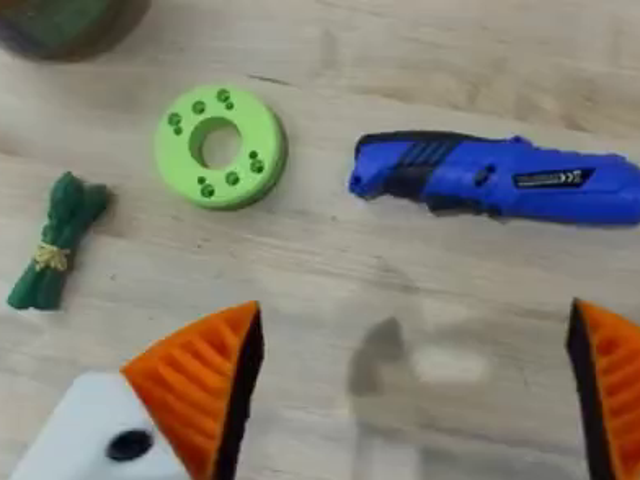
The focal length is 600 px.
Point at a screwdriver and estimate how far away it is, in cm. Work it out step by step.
Position in the image: (506, 173)
Endpoints: (517, 218), (523, 140)
Span in the image = √((523 - 517)² + (218 - 140)²) = 78 px
True span ≈ 5.1 cm
Distance from the camera = focal length × true span / span in the image = 600 × 5.1 / 78 = 39.2 cm
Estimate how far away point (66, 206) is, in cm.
41.2
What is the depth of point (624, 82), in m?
0.427
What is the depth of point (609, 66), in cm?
42.8
